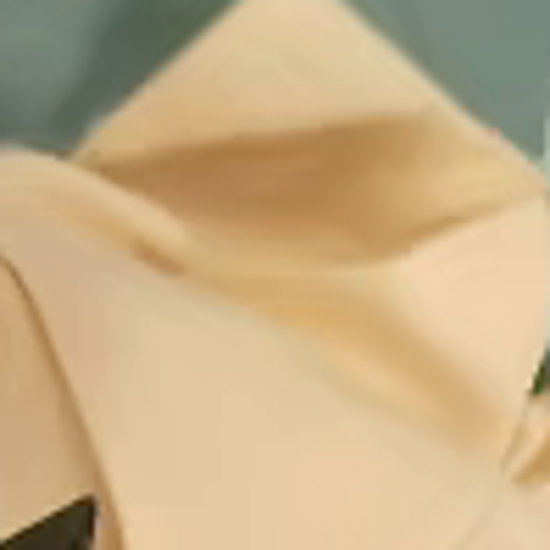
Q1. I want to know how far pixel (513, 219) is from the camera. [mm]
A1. 305 mm from the camera.

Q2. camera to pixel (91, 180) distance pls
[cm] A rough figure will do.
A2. Roughly 30 cm from the viewpoint.

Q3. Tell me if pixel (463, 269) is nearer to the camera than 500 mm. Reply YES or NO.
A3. YES

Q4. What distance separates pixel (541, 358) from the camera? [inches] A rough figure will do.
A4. The camera is 13 in from pixel (541, 358).

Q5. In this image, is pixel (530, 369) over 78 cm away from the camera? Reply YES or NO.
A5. NO

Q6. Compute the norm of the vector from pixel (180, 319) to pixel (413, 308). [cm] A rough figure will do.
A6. Somewhere around 5 cm.

